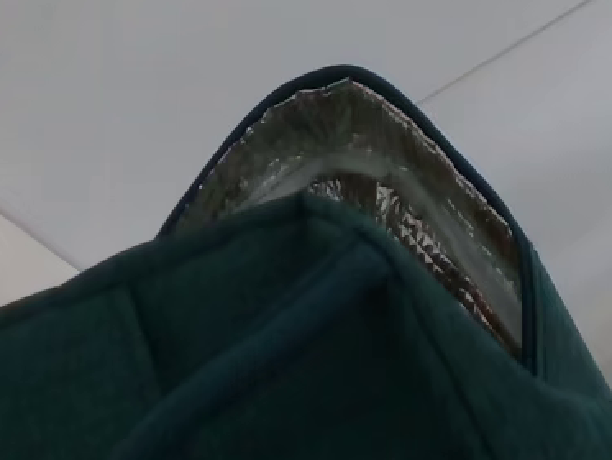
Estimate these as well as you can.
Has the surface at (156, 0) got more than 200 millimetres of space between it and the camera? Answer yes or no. yes
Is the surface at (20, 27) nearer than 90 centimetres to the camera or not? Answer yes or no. yes
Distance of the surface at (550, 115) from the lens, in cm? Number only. 79.6
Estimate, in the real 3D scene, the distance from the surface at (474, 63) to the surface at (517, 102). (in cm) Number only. 8.9
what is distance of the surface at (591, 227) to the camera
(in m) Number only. 1.060
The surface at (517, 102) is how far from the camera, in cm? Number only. 75.3
